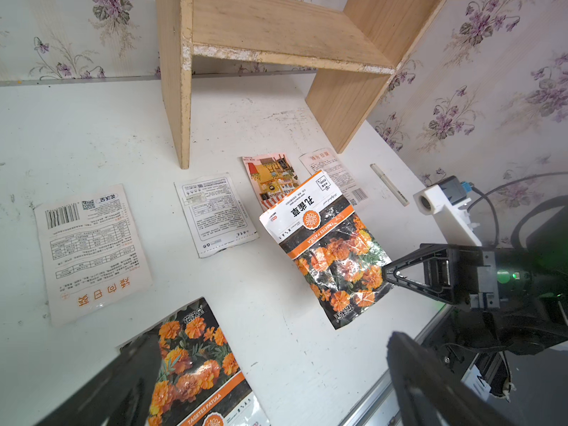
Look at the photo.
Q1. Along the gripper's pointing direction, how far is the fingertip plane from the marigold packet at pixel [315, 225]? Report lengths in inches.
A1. 8.0 in

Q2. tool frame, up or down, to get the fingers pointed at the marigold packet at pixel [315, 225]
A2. down

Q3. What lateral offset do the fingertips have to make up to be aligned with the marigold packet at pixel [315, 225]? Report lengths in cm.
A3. right 5.3 cm

